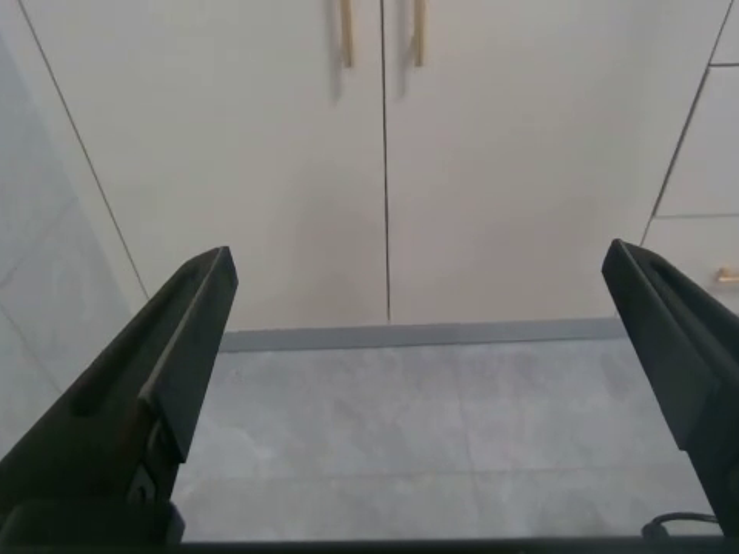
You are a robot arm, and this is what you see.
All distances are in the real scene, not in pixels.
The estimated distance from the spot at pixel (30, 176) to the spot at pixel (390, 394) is 63 cm.
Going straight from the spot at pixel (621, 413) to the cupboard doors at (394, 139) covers 61 cm.
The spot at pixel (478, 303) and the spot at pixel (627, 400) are 32 cm apart.
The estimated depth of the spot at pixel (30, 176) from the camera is 64 cm.
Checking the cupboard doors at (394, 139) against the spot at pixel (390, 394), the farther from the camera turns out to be the spot at pixel (390, 394).
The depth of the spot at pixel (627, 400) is 87 cm.
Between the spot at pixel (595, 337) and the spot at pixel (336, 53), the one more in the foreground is the spot at pixel (336, 53).
